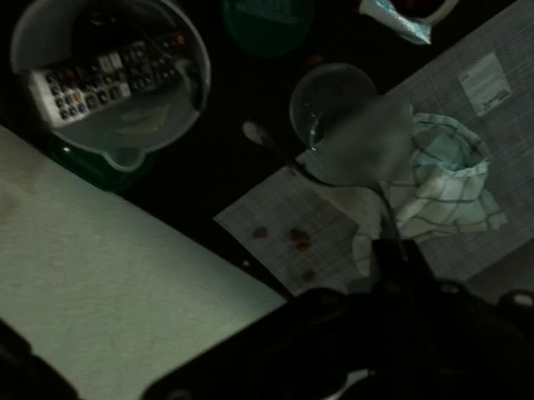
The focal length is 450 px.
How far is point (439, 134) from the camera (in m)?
0.489
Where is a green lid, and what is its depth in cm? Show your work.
Pixel: (268, 23)
Edges: (227, 28), (309, 28)
Apparent span = 309 - 227 = 82 px
Actual span: about 7.8 cm
Depth = focal length * actual span / apparent span = 450 * 7.8 / 82 = 42.8 cm
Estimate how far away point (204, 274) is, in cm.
54.0
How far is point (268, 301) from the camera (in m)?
0.593
